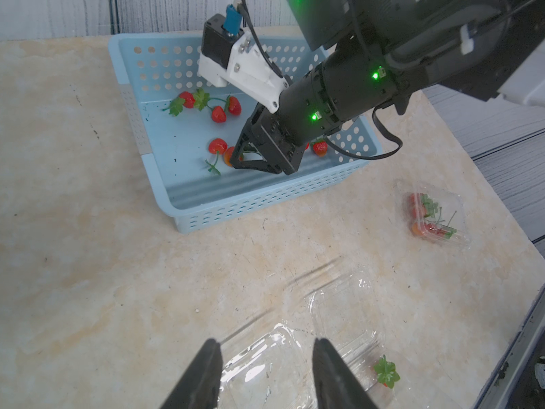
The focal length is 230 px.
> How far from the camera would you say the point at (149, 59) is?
about 10.7 in
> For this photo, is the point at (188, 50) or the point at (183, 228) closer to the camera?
the point at (183, 228)
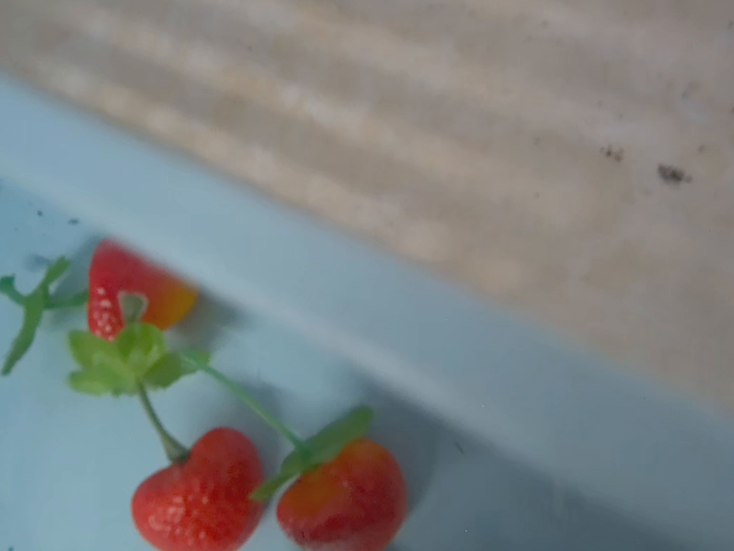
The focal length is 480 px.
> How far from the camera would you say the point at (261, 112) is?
about 4.7 in
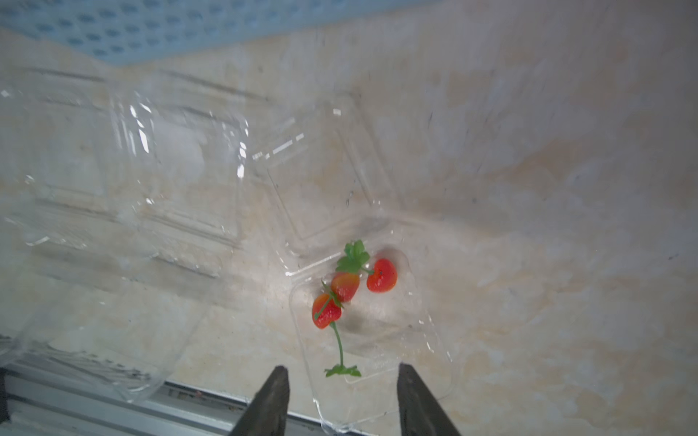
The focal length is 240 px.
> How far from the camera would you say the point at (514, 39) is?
about 6.4 in
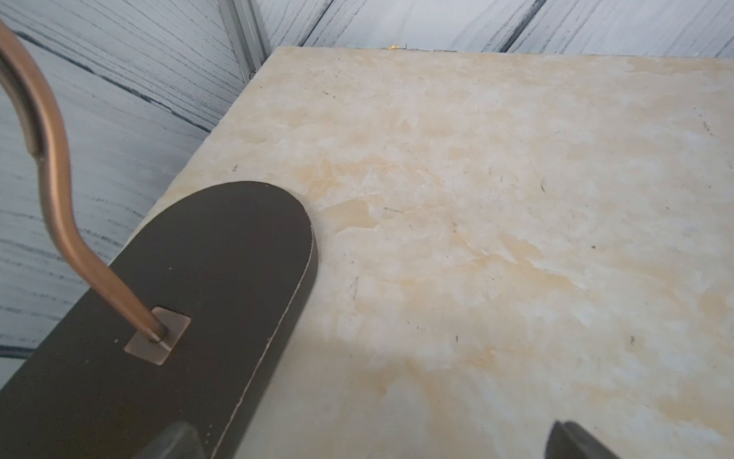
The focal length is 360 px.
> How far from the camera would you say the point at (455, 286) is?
about 8.1 in
